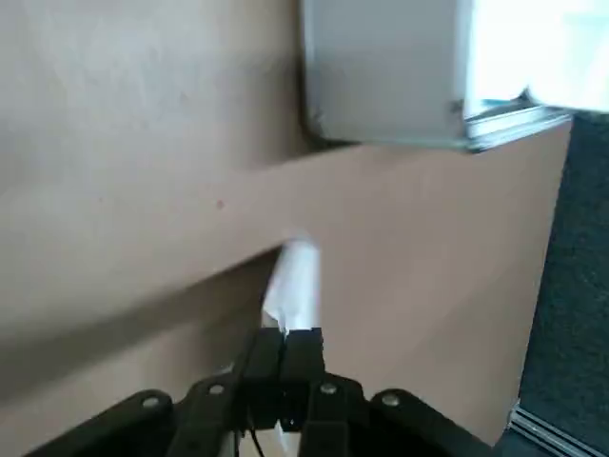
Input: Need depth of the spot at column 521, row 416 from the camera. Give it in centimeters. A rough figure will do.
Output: 89 centimeters
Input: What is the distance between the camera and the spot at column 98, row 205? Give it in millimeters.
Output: 175 millimeters
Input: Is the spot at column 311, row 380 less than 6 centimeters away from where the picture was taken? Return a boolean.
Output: False
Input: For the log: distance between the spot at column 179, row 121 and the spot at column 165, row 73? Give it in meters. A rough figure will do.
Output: 0.02 meters
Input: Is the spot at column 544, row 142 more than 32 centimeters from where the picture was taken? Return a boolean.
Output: True
